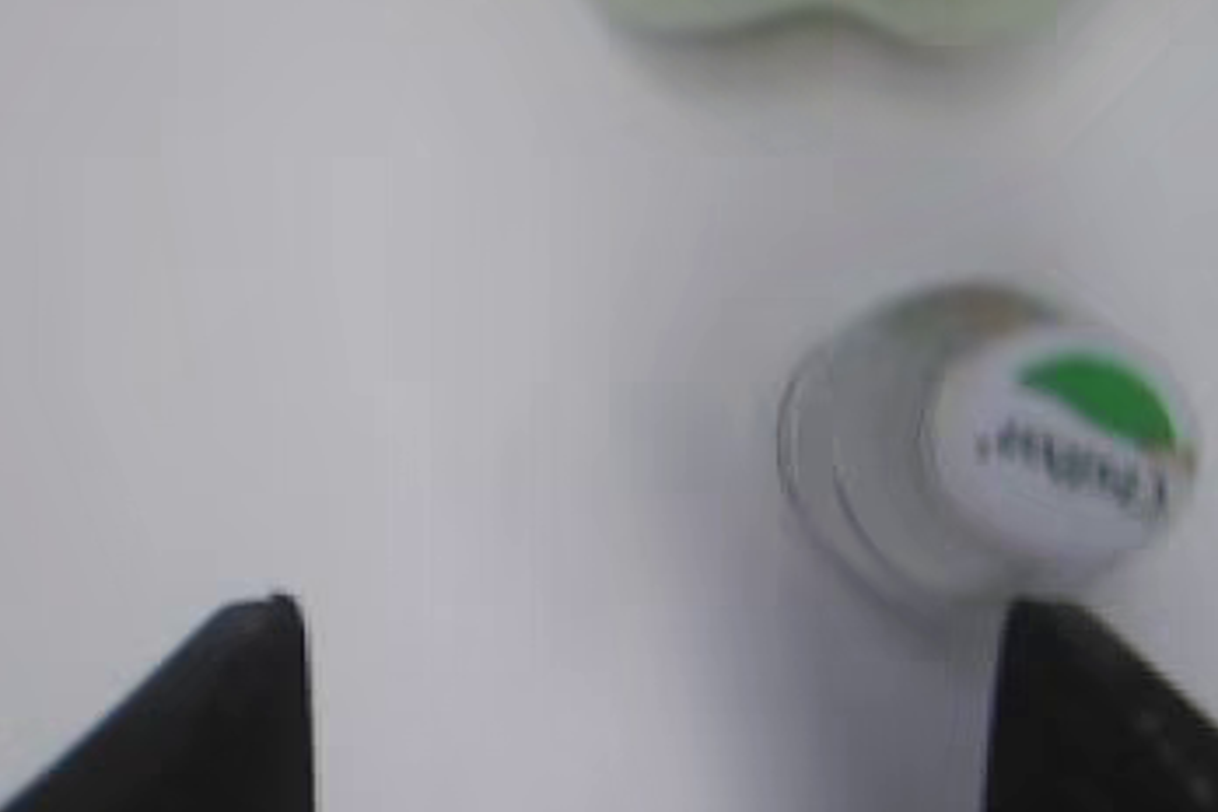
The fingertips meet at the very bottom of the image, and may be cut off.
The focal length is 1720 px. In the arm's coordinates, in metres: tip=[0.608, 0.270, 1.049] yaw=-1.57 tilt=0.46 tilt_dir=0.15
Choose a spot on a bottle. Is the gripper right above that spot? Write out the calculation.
Bottle: pixel (985, 449)
Going straight down, the gripper lands at: (709, 528)
Gap right in the image ~ 0.038 m
Gap up in the image ~ 0.021 m
Image right, in the arm's axes = (cos(yaw), sin(yaw)) = (cos(-1.57), sin(-1.57)) = (0.001, -1.000)
Image up, in the arm's axes = (-sin(yaw), cos(yaw)) = (1.000, 0.001)
Move = gap right * image right + gap up * image up = 0.038 * (0.001, -1.000) + 0.021 * (1.000, 0.001) = (0.021, -0.038) m
Target = tip + move = (0.608, 0.270) + (0.021, -0.038) = (0.629, 0.232) m
Length of the move = sqrt(0.021**2 + (-0.038)**2) = 0.043 m
Lined up (within 0.02 m)? 0.043 >= 0.02, so no
